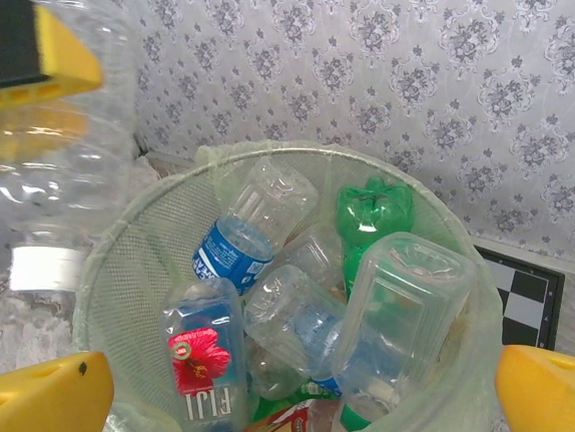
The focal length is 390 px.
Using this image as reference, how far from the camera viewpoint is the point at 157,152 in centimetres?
89.0

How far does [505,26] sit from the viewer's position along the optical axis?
1.407 ft

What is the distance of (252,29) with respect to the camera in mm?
584

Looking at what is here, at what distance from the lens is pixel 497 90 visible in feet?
1.564

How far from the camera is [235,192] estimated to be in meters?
0.360

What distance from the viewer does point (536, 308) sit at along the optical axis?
0.475 metres

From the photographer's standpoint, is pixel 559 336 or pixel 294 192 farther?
pixel 559 336

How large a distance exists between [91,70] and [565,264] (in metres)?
0.664

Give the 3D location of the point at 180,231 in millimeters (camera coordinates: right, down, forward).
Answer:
(-95, 13, 352)

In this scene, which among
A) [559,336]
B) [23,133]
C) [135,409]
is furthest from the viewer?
[559,336]

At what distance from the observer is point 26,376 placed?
0.078 meters

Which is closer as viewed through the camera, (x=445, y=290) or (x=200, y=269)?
(x=445, y=290)

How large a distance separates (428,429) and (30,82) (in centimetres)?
23.6

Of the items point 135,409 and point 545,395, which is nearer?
point 545,395

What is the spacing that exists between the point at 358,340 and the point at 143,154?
0.816 meters

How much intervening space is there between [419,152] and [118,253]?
0.456 meters

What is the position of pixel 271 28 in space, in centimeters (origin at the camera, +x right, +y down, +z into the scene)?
(-2.2, -27.2, 56.8)

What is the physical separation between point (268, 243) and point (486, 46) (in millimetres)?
354

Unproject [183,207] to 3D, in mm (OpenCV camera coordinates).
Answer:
(-90, -7, 345)

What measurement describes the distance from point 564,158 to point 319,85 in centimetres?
35.0

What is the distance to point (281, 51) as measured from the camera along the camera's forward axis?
585 millimetres

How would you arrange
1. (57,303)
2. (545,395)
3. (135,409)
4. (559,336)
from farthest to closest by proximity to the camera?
(57,303), (559,336), (135,409), (545,395)

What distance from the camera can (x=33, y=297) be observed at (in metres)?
0.625
